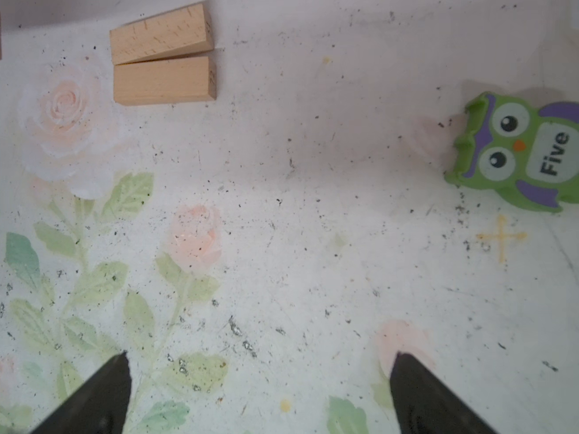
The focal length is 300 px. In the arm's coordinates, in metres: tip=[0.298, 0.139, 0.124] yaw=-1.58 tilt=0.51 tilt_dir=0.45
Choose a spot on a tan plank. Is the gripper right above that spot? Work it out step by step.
Tan plank: pixel (173, 34)
Where the gripper would land: (298, 277)
Error right in the image ≈ -0.085 m
Error up in the image ≈ 0.157 m
Image right, in the arm's axes = (cos(yaw), sin(yaw)) = (cos(-1.58), sin(-1.58)) = (-0.009, -1.000)
Image up, in the arm's axes = (-sin(yaw), cos(yaw)) = (1.000, -0.009)
Move = error right × image right + error up × image up = -0.085 × (-0.009, -1.000) + 0.157 × (1.000, -0.009) = (0.158, 0.084) m
New position = tip + move = (0.298, 0.139) + (0.158, 0.084) = (0.456, 0.223) m
Distance to move = √(0.158² + 0.084²) = 0.179 m
Lined up (within 0.02 m)? 0.179 ≥ 0.02, so no
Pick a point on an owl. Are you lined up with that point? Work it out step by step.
Owl: pixel (532, 154)
Where the gripper would land: (298, 277)
Error right in the image ≈ 0.127 m
Error up in the image ≈ 0.073 m
Image right, in the arm's axes = (cos(yaw), sin(yaw)) = (cos(-1.58), sin(-1.58)) = (-0.009, -1.000)
Image up, in the arm's axes = (-sin(yaw), cos(yaw)) = (1.000, -0.009)
Move = error right × image right + error up × image up = 0.127 × (-0.009, -1.000) + 0.073 × (1.000, -0.009) = (0.072, -0.128) m
New position = tip + move = (0.298, 0.139) + (0.072, -0.128) = (0.370, 0.011) m
Distance to move = √(0.072² + (-0.128)²) = 0.147 m
Lined up (within 0.02 m)? 0.147 ≥ 0.02, so no
